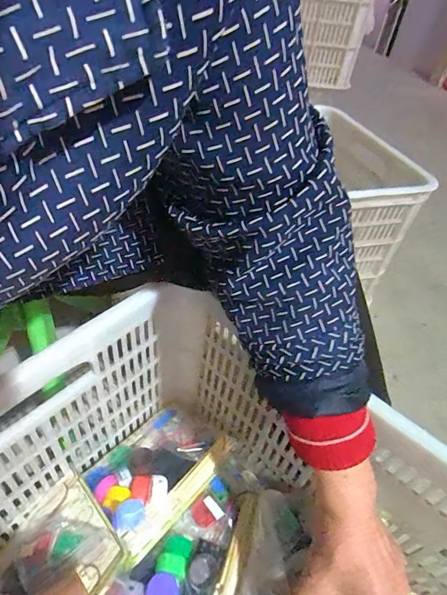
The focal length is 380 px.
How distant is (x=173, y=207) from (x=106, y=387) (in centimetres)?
25.5

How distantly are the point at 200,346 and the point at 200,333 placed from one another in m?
0.03

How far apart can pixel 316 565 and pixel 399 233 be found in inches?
23.13

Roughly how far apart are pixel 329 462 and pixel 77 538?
0.28m

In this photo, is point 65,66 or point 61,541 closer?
point 65,66

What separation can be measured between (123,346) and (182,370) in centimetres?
13.0

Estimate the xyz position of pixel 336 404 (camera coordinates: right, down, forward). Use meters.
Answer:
(0.086, 0.082, 0.295)

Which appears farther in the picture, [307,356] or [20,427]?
[20,427]

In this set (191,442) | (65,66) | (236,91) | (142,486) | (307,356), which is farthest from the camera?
(191,442)

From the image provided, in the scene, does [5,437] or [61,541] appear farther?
[61,541]

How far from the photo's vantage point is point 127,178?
0.588 ft

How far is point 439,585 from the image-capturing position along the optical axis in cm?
40.5

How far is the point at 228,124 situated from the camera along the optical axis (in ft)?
0.69

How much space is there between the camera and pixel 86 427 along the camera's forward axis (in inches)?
17.93

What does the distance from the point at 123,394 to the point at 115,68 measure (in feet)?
1.35

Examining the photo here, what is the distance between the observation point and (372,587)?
1.024 feet

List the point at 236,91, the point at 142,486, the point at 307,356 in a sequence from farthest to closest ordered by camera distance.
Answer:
the point at 142,486
the point at 307,356
the point at 236,91

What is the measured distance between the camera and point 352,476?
0.31 metres

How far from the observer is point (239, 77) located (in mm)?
195

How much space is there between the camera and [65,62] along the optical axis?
0.418 ft

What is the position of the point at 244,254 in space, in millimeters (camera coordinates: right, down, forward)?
(15, -30, 267)

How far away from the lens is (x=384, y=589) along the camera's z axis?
0.31 meters

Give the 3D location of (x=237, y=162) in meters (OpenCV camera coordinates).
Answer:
(0.008, -0.080, 0.225)
